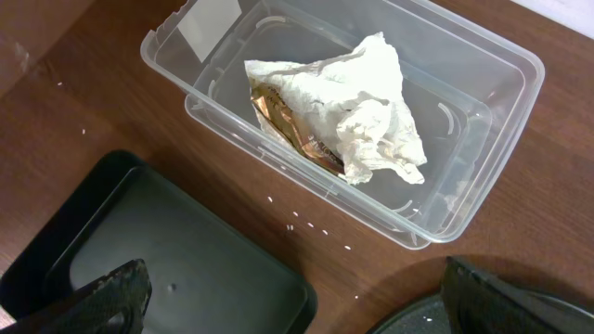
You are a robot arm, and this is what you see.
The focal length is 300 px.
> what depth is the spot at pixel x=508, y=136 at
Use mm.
about 244 mm
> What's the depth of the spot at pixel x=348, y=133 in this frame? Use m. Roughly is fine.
about 0.32 m
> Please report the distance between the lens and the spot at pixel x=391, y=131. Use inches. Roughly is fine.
about 13 in
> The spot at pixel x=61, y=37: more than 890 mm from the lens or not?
no
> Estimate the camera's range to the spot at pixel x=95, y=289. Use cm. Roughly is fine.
about 7 cm
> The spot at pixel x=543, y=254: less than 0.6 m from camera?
yes
